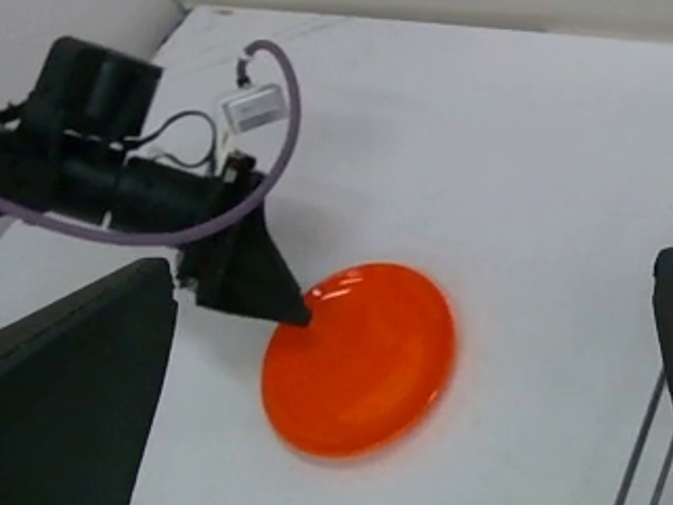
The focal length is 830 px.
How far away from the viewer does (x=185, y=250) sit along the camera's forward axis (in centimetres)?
57.5

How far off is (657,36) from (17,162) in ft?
1.65

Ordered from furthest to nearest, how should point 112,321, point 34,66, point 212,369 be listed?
1. point 34,66
2. point 212,369
3. point 112,321

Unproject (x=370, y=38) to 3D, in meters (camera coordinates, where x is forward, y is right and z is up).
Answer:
(0.829, 0.034, 0.218)

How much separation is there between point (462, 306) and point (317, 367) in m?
0.11

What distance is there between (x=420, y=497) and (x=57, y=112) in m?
0.33

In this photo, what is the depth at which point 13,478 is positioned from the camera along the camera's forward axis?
0.10 m

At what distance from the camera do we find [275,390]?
24.55 inches

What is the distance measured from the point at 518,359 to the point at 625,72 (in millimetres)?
269

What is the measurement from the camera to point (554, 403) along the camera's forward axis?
0.53 m

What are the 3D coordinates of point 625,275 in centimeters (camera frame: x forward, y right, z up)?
(55.7, 20.0, -1.6)

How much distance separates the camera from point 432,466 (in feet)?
1.80

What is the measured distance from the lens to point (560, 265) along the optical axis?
23.07 inches

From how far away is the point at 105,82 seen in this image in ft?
1.72

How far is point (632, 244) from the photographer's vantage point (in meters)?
0.57

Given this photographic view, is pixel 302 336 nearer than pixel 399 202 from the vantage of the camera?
Yes

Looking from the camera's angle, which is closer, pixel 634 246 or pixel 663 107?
pixel 634 246

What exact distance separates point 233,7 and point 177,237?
51.9 centimetres

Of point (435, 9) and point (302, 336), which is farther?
point (435, 9)

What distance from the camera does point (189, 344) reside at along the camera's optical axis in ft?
2.30

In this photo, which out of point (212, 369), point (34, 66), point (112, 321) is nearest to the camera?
point (112, 321)

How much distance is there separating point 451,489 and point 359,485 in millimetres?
65

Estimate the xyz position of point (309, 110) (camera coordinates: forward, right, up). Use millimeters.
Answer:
(806, -25, 139)
